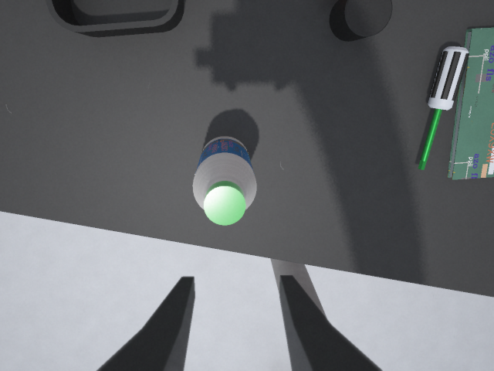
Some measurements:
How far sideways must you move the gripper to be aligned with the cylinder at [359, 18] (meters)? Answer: 0.107 meters to the right.
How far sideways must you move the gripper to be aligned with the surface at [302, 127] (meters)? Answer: 0.071 meters to the right.
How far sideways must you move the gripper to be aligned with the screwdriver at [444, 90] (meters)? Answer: 0.210 meters to the right.
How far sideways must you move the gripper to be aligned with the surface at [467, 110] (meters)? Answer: 0.247 meters to the right.
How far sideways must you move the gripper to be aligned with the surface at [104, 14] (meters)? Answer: 0.124 meters to the left.
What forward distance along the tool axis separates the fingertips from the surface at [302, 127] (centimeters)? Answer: 24.8 centimeters.
